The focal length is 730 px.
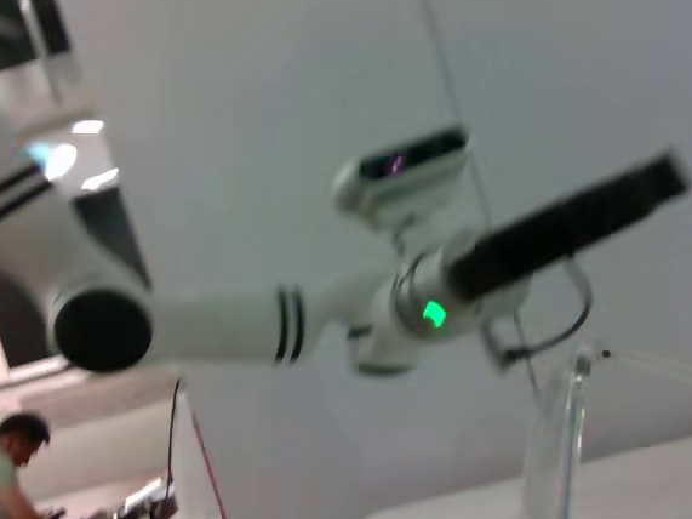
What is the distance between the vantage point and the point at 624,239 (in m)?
0.78

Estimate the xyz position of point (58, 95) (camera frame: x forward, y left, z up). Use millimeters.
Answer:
(4011, 1538, 882)

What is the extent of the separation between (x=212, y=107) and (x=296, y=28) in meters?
0.12

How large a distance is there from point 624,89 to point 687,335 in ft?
0.89

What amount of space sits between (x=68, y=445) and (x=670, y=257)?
4083 millimetres

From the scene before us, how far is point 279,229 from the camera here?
0.82 metres

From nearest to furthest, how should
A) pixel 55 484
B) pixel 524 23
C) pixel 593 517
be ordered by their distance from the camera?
pixel 593 517
pixel 524 23
pixel 55 484

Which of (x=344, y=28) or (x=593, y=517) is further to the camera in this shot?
(x=344, y=28)

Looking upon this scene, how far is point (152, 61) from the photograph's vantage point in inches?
31.65

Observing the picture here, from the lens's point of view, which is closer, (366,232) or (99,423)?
(366,232)

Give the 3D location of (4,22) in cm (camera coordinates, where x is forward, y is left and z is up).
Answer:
(398.5, 181.5, 126.2)

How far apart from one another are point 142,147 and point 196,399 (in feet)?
0.96

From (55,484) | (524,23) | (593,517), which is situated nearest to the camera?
(593,517)

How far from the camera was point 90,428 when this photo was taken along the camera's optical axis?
4.41m

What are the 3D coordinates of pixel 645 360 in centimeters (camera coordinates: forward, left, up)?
(79.3, -32.4, -11.0)

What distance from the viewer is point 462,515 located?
0.70m

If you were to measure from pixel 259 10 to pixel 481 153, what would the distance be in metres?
0.28

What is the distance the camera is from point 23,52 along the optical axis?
13.101ft

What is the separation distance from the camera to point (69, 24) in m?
0.81

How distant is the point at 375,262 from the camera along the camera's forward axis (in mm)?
812

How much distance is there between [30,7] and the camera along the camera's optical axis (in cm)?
396.0

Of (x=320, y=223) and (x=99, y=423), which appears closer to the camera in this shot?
(x=320, y=223)

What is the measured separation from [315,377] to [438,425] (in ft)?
0.49
